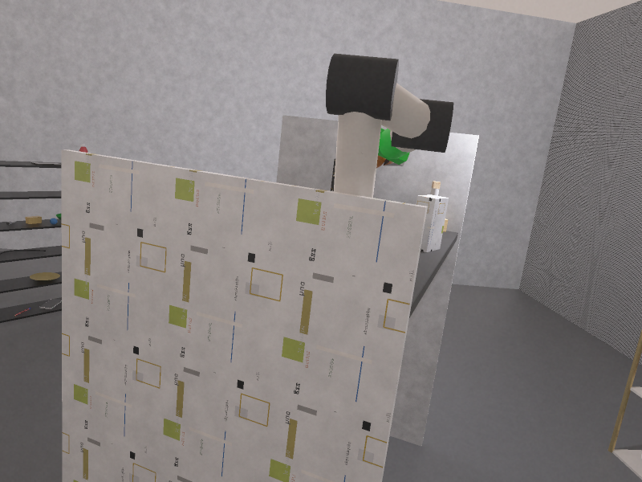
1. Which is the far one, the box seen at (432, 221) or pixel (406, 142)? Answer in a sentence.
The farther one is the box seen at (432, 221).
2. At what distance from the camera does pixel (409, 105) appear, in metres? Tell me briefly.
0.81 m or so.
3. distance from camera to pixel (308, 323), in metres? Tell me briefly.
Maybe 0.88 m.
